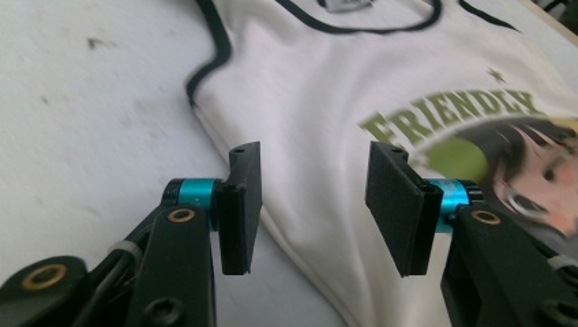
How much more remote from the camera is pixel (145, 38) than pixel (241, 277)? Round it. 6 centimeters
is pixel (222, 136) closer than 6.3 centimeters to the camera
(yes/no) no
How far is pixel (295, 267) from me, looking through this camera? Round it. 12 centimeters
From pixel (120, 181), how far is pixel (139, 239)? Round it. 6 centimeters
How far into the scene is pixel (533, 180), counting from the camera? Round it. 18 centimeters
What is the direct line distance between pixel (222, 136) and pixel (145, 38)? Round it. 8 centimeters
